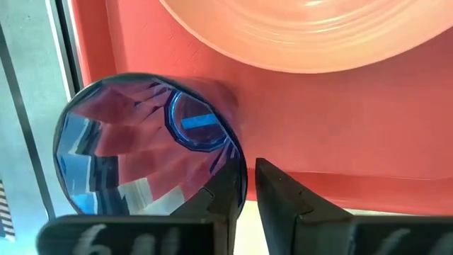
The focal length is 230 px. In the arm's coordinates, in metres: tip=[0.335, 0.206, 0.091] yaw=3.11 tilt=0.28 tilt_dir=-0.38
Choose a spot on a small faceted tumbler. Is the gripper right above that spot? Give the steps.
Small faceted tumbler: at (145, 141)
Where the gripper would land: (269, 123)
Error right in the image ≈ -0.070 m
Error up in the image ≈ 0.003 m
Image right, in the arm's axes = (cos(yaw), sin(yaw)) = (cos(3.11), sin(3.11)) = (-1.000, 0.032)
Image up, in the arm's axes = (-sin(yaw), cos(yaw)) = (-0.032, -1.000)
Move = error right · image right + error up · image up = -0.070 · (-1.000, 0.032) + 0.003 · (-0.032, -1.000) = (0.070, -0.005) m
New position = tip + move = (0.335, 0.206) + (0.070, -0.005) = (0.405, 0.201) m
Distance to move = √(0.070² + (-0.005)²) = 0.070 m
Lined up (within 0.02 m)? 0.070 ≥ 0.02, so no
